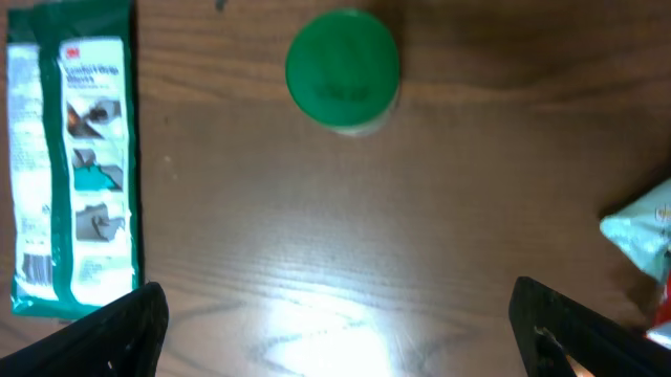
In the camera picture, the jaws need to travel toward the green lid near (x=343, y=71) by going up.
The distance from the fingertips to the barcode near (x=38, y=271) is 36.4 cm.
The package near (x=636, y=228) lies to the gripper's right.
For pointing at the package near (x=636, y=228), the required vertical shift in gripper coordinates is down.
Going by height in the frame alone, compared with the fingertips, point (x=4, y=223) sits higher.
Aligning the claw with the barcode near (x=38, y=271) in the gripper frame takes 28.2 cm to the left and 13.6 cm down.
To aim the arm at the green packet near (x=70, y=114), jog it 23.7 cm to the left and 0.5 cm up.
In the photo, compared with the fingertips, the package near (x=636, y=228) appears higher.
